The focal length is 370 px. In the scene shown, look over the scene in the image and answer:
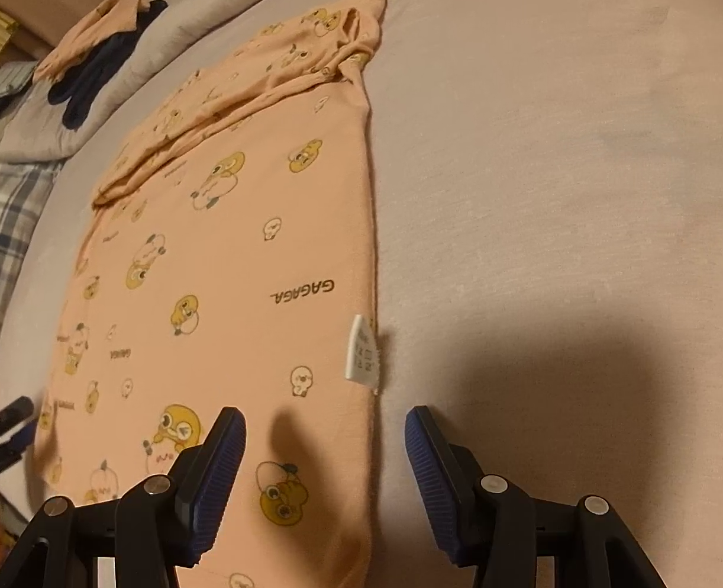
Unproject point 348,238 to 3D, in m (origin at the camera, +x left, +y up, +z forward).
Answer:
(0.005, 0.022, 0.149)

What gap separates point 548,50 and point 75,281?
45.1 cm

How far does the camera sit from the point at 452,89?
0.17 metres

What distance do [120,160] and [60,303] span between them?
185mm

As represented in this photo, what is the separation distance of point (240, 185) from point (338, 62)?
0.351 ft

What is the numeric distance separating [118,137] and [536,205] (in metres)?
0.62

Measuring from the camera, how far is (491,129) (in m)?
0.15

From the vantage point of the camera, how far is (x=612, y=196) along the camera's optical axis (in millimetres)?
111

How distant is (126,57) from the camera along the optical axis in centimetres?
50.3

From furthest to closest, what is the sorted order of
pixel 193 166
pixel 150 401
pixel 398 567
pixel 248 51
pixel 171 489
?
pixel 248 51
pixel 193 166
pixel 150 401
pixel 398 567
pixel 171 489

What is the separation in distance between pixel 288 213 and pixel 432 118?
0.09 m

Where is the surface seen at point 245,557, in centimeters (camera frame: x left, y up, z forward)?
(4.4, -10.3, 11.2)

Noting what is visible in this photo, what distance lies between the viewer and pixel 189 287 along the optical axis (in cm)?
19.1

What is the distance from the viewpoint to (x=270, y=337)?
150 millimetres

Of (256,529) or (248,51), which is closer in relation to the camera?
(256,529)

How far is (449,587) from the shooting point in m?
0.08

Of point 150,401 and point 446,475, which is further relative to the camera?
point 150,401

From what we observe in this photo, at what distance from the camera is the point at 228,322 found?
0.542 ft

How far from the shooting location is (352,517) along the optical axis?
0.10m

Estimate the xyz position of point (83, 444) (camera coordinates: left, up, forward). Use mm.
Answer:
(199, -105, 192)

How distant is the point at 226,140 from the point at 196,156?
1.41 inches

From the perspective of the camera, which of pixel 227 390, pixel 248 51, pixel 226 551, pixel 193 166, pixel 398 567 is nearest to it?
pixel 398 567
